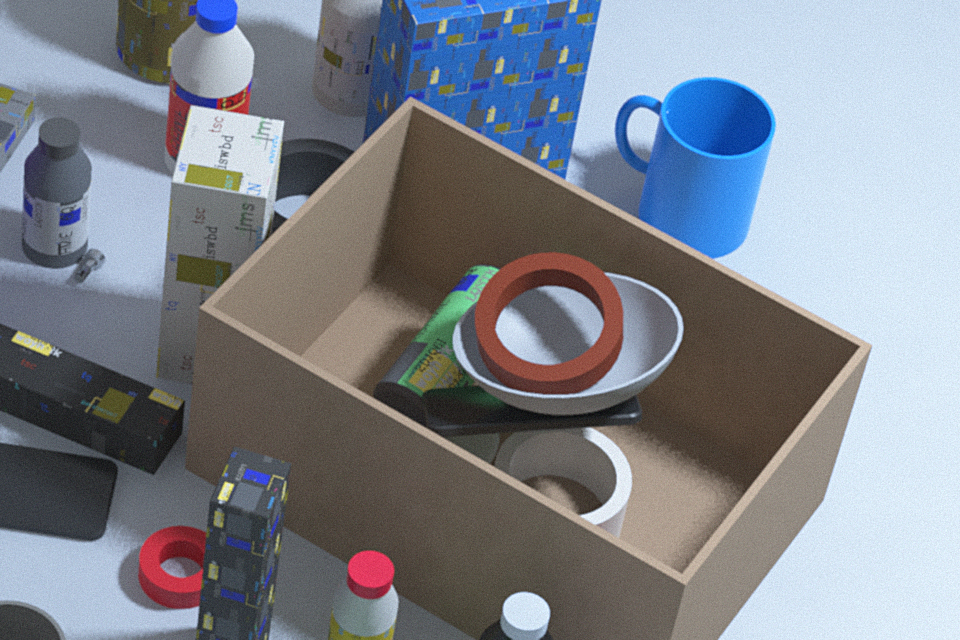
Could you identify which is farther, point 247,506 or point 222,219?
point 222,219

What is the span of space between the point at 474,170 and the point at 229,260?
0.200 meters

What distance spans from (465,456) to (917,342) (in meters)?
0.495

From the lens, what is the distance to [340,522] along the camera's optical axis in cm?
230.6

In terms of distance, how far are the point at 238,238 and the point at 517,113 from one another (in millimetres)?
306

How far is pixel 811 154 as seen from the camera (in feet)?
8.736

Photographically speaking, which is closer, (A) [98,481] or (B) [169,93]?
(A) [98,481]

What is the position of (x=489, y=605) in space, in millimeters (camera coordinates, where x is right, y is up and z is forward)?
(6, -193, 2269)

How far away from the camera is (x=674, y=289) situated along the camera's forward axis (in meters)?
2.366

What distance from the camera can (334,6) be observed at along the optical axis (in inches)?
100.57

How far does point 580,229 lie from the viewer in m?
2.382

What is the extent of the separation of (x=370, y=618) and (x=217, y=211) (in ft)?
0.996

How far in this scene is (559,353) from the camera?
2.341 m

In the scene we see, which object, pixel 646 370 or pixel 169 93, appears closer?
pixel 646 370

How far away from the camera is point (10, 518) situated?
231.2cm

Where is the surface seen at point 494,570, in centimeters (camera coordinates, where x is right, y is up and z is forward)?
(1.0, -16.7, 224.2)

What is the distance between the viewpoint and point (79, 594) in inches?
90.01
